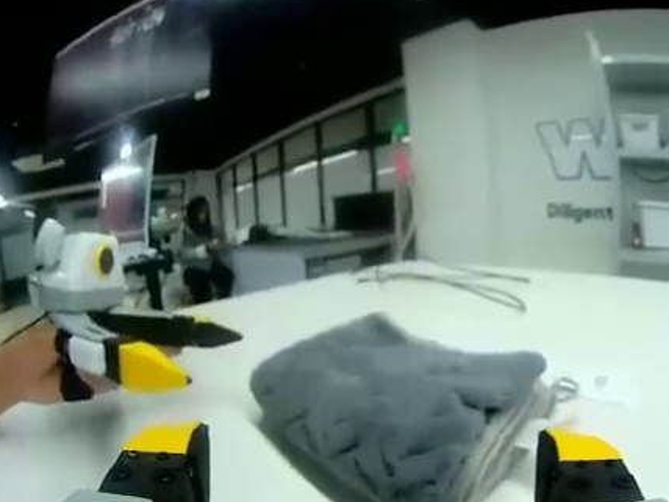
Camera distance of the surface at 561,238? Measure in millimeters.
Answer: 1972
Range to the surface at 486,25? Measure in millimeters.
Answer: 2143
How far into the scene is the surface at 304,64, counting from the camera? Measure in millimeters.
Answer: 3213
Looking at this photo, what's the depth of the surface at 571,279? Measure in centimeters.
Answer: 62.2
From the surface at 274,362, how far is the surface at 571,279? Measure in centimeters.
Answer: 69.9
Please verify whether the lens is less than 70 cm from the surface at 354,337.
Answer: Yes.
